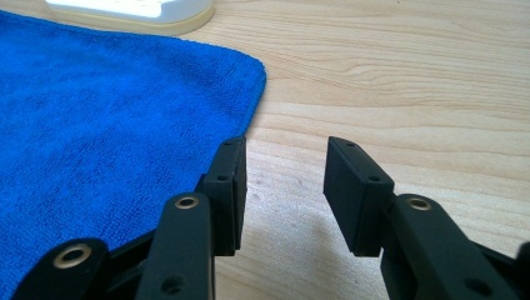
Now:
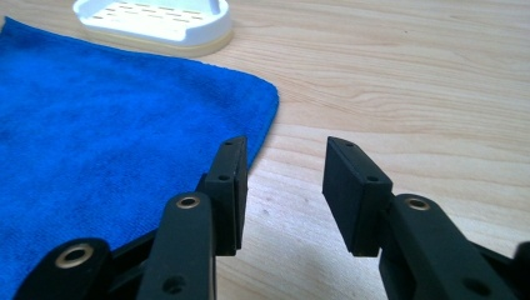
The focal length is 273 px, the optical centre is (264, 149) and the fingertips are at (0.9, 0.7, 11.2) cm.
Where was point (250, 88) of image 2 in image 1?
[235, 64]
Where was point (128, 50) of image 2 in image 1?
[99, 30]
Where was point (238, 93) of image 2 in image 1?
[221, 69]
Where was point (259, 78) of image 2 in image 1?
[243, 53]
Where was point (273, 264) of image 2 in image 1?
[265, 253]
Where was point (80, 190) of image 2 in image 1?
[47, 183]
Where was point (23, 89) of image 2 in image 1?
out of view
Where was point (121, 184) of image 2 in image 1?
[94, 173]
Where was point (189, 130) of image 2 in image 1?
[169, 112]
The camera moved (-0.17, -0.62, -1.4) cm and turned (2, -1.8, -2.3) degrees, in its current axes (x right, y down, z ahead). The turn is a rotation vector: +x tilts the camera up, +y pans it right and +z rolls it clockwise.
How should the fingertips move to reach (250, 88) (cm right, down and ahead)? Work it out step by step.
Same point in image 1: (235, 64)
Lens distortion: small
With the camera's turn undone = (235, 64) rotated by (-2, 1.8, 2.3) degrees = (247, 74)
Parallax in y = 74 − 88 = -14 px
Pixels from centre = 74 − 149 = -75 px
Depth = (focal length × move down − pixels from centre × move ahead) / parallax = (273 × (-0.62) − (-75) × (-1.4)) / (-14) = (-169.26 − 105) / (-14) = -274.26 / (-14) = 19.6 cm
Right of the camera = (x − centre x) × depth / focal length = (250 − 264) × 19.6 / 273 = -1.0 cm
Down from the camera = (y − centre y) × depth / focal length = (88 − 149) × 19.6 / 273 = -4.4 cm
Offset = (right, down, depth) − fingertips = (-1.0, -4.4, 19.6) − (0.9, 0.7, 11.2) = (-1.9, -5.1, 8.4) cm
Between the fingers? no
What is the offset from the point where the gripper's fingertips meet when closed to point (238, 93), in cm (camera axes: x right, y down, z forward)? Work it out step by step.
Same point in image 1: (221, 69)
Lens distortion: small
With the camera's turn undone = (221, 69) rotated by (-2, 1.8, 2.3) degrees = (233, 78)
Parallax in y = 78 − 93 = -15 px
Pixels from centre = 78 − 149 = -71 px
Depth = (focal length × move down − pixels from centre × move ahead) / parallax = (273 × (-0.62) − (-71) × (-1.4)) / (-15) = (-169.26 − 99.4) / (-15) = -268.66 / (-15) = 17.9 cm
Right of the camera = (x − centre x) × depth / focal length = (238 − 264) × 17.9 / 273 = -1.7 cm
Down from the camera = (y − centre y) × depth / focal length = (93 − 149) × 17.9 / 273 = -3.7 cm
Offset = (right, down, depth) − fingertips = (-1.7, -3.7, 17.9) − (0.9, 0.7, 11.2) = (-2.6, -4.4, 6.7) cm
Between the fingers? no
